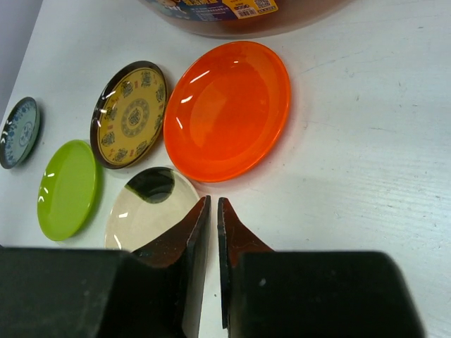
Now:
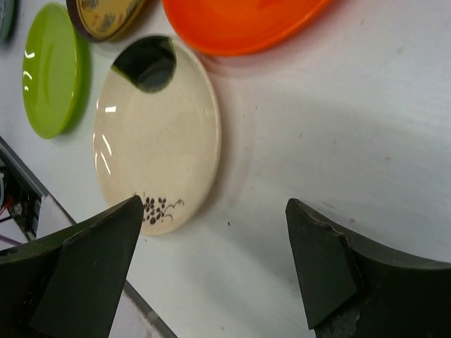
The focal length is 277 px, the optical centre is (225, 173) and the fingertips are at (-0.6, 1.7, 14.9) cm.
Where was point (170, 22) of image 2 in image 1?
[171, 160]
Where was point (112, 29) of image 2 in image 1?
[126, 160]
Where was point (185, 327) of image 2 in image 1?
out of view
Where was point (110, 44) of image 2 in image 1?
[122, 169]
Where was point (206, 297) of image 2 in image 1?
out of view
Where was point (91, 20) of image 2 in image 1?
[108, 153]
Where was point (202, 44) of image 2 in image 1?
[194, 175]
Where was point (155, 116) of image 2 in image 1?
[157, 220]
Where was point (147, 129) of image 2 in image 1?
[151, 229]
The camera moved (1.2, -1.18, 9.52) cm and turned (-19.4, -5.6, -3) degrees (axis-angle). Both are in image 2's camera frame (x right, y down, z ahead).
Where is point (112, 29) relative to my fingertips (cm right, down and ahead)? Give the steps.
In image 1: (126, 160)
Lens distortion: small
Corrected for the turn = (126, 160) rotated by (19.4, 5.6, 3) degrees = (153, 58)
Shift in x = 153 − 112 = 41 px
Pixels from centre = 153 − 225 = -72 px
Depth = (focal length × move right − pixels from centre × move ahead) / shift = (277 × 1.2 − (-72) × 9.52) / 41 = (332.4 − (-685.44)) / 41 = 1017.84 / 41 = 24.8 cm
Right of the camera ≈ -10.3 cm
Down from the camera ≈ -13.0 cm
Offset = (right, down, depth) − fingertips = (-10.3, -13.0, 24.8) − (-0.6, 1.7, 14.9) = (-9.7, -14.7, 9.9) cm
Would closing now pinch that exact spot? no
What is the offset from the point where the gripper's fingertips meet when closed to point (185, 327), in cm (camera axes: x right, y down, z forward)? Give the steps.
In image 1: out of view, so can't triangulate
Depth ≈ 21.4 cm
Right of the camera = (x − centre x) × depth / focal length = (185 − 225) × 21.4 / 277 = -3.1 cm
Down from the camera = (y − centre y) × depth / focal length = (327 − 173) × 21.4 / 277 = 11.9 cm
Offset = (right, down, depth) − fingertips = (-3.1, 11.9, 21.4) − (-0.6, 1.7, 14.9) = (-2.5, 10.2, 6.5) cm
Would closing now pinch that exact spot? no
